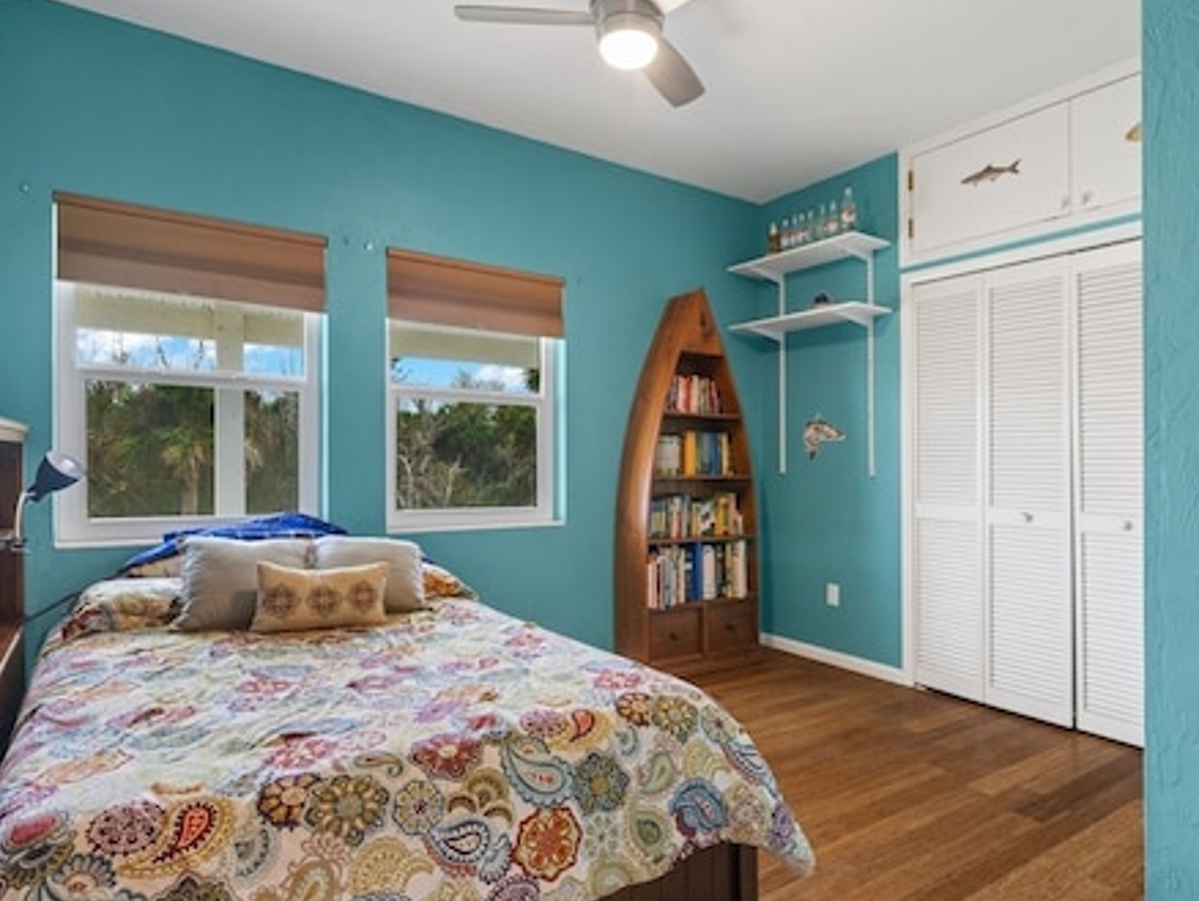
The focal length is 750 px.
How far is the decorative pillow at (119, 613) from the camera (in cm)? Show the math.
Opposite edges: (62, 621), (179, 605)
Actual span ≈ 37.9 cm
Span in the image = √((179 − 62)² + (621 − 605)²) = 118 px
Distance from the camera = focal length × actual span / span in the image = 750 × 37.9 / 118 = 240.9 cm
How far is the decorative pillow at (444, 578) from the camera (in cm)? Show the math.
Opposite edges: (425, 592), (475, 593)
Actual span ≈ 19.8 cm
Span in the image = √((475 − 425)² + (593 − 592)²) = 50 px
Distance from the camera = focal length × actual span / span in the image = 750 × 19.8 / 50 = 297.0 cm
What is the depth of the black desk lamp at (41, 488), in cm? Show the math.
Opposite edges: (78, 461), (10, 542)
Actual span ≈ 31.9 cm
Span in the image = √((78 − 10)² + (542 − 461)²) = 106 px
Distance from the camera = focal length × actual span / span in the image = 750 × 31.9 / 106 = 225.7 cm
